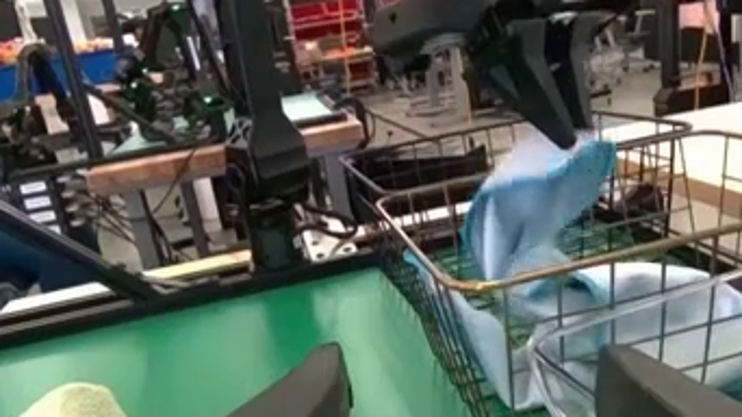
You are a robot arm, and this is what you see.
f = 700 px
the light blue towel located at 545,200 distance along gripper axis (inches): 12.5
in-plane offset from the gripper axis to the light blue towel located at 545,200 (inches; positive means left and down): -2.9, 2.1
